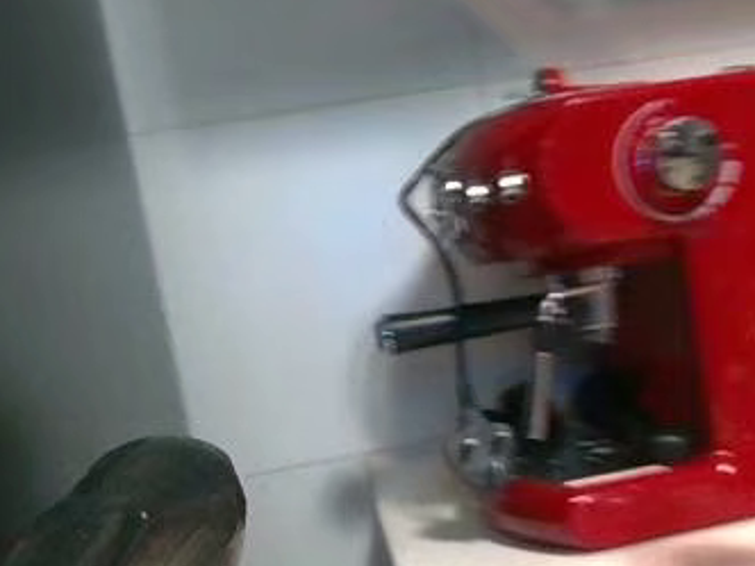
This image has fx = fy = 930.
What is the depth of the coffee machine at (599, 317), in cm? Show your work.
Actual span: about 26.9 cm
Endpoints: (581, 546), (618, 86)
Apparent span = sqrt((618 - 581)^2 + (546 - 86)^2) = 461 px
Distance = focal length * actual span / apparent span = 930 * 26.9 / 461 = 54.3 cm
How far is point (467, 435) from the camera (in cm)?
60.1
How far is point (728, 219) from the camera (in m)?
0.55
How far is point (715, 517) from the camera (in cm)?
56.4
